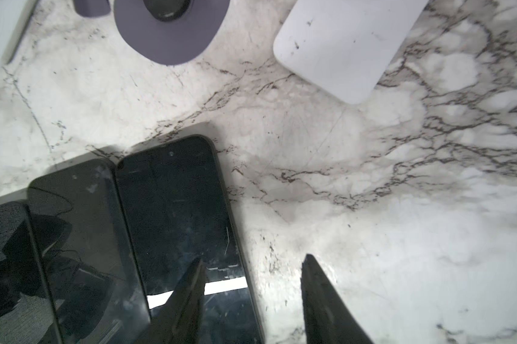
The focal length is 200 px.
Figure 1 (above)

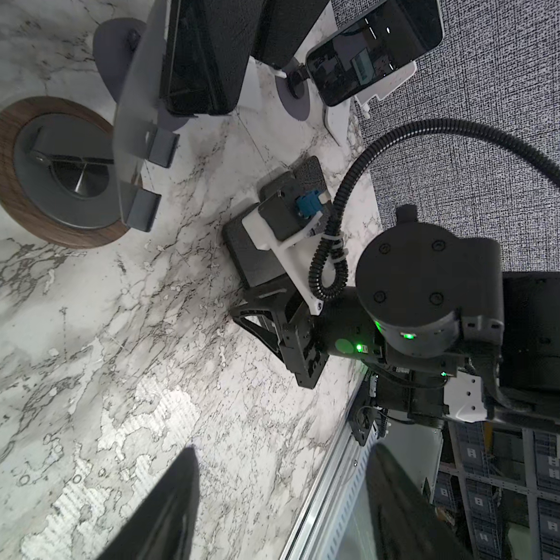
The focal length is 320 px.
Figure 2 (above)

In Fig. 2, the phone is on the right.
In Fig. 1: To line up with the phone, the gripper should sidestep left.
